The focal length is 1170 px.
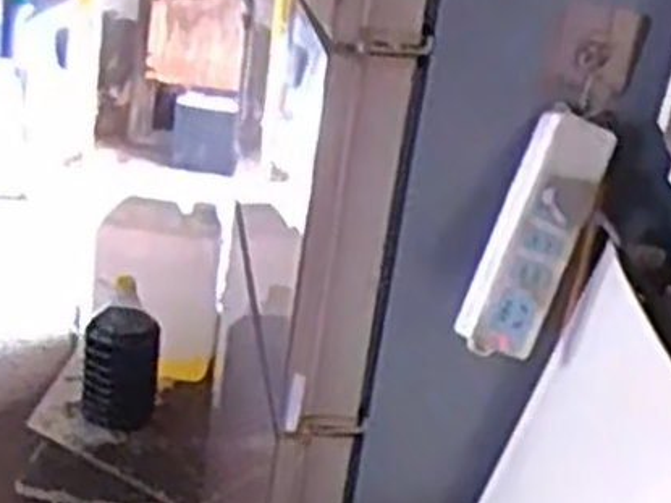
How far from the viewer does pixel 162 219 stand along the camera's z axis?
221.6cm

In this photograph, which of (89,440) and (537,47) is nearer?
(537,47)

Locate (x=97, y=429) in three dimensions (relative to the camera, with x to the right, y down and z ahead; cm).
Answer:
(-42.9, 32.1, 209.9)

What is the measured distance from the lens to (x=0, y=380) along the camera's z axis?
86.19 inches

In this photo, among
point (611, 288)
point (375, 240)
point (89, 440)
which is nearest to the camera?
point (611, 288)

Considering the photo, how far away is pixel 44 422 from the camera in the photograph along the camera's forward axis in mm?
2077

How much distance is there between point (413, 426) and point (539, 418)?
0.123m

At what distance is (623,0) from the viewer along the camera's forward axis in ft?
2.998

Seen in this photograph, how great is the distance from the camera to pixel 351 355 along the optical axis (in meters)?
1.006

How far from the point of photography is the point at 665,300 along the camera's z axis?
2.806 feet

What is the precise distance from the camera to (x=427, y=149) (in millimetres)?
938

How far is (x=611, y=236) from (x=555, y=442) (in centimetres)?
16.9

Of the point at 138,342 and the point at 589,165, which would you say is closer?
the point at 589,165

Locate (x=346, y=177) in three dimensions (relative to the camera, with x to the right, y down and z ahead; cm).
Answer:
(0.9, -6.0, 95.5)

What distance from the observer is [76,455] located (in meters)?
2.030

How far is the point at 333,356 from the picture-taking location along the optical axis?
100.7 cm

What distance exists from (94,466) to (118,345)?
0.221 meters

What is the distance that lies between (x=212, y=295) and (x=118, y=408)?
0.887 ft

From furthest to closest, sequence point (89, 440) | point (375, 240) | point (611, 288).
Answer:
point (89, 440) → point (375, 240) → point (611, 288)

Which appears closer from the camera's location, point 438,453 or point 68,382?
point 438,453

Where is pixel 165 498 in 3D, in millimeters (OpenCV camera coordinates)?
(-286, 417, 1962)

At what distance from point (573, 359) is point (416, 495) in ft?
0.718

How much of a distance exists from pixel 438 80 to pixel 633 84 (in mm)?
159
